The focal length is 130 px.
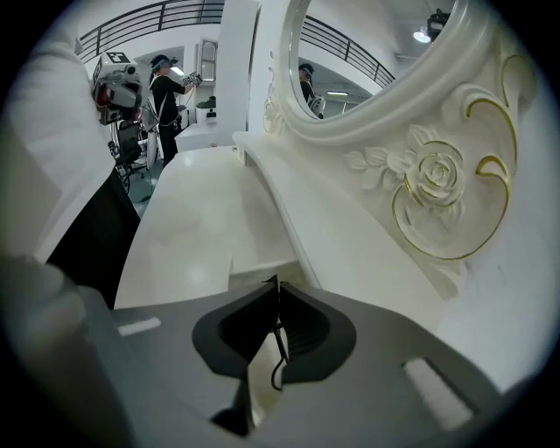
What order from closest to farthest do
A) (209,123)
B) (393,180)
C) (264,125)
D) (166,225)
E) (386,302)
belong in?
(386,302) → (393,180) → (166,225) → (264,125) → (209,123)

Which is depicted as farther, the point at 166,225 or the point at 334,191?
the point at 166,225

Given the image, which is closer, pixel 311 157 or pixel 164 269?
pixel 164 269

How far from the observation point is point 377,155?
150 millimetres

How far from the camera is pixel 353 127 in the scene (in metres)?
0.157

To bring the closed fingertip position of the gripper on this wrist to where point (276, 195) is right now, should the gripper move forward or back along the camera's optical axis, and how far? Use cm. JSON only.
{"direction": "forward", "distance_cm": 9.9}

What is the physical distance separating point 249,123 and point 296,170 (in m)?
1.073

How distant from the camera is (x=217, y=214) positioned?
288 mm

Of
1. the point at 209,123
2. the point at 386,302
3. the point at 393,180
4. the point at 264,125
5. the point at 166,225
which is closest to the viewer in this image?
the point at 386,302

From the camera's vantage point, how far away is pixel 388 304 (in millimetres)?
93

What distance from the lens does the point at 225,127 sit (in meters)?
0.964

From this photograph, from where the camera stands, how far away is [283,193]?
0.205 meters

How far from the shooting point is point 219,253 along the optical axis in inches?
8.83

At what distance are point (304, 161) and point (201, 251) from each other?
293 millimetres

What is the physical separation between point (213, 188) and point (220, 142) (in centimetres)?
98.4

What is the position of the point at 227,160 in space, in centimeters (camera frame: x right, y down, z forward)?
(-22.2, -25.7, 50.5)

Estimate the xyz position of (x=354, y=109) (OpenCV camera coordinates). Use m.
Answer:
(0.111, -0.169, 0.148)

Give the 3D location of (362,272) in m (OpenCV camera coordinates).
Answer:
(0.084, 0.053, 0.119)

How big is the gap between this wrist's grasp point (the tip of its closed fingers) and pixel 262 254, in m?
0.132

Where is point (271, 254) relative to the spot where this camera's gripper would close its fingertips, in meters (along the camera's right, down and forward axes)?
(-0.010, 0.007, 0.131)

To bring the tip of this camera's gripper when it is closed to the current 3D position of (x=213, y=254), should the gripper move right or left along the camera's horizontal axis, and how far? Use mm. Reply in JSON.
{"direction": "left", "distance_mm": 116}

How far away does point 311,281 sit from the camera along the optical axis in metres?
0.122

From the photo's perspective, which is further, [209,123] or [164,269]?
[209,123]

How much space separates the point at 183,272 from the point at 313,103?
0.479 metres

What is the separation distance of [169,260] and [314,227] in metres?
0.259

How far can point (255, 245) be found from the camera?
24.6cm

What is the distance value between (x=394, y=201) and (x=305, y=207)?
0.121 m
